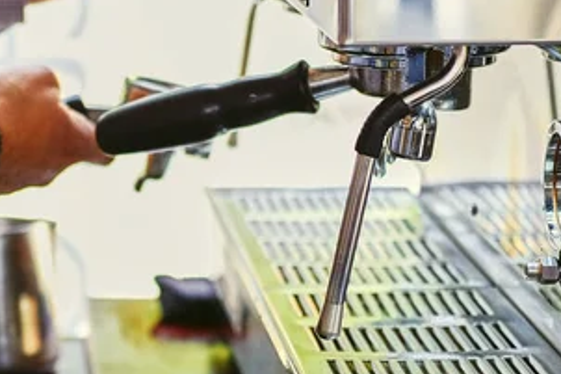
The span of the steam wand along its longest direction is 0.23 m.
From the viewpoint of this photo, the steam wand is 1.76 m away.
